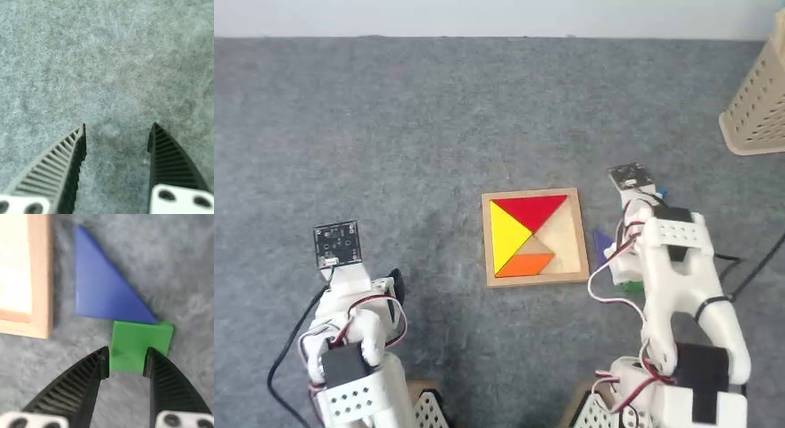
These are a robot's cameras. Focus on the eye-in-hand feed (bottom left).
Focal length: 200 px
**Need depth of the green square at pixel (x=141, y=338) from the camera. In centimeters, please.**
~12.1 cm

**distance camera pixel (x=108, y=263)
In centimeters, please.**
~10.7 cm

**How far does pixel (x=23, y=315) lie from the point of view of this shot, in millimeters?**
~124 mm

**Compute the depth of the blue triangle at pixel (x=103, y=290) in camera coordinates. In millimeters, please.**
~113 mm

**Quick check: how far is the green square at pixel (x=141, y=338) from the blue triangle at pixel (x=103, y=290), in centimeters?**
~3.7 cm

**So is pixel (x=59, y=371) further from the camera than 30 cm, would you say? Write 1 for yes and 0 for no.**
0

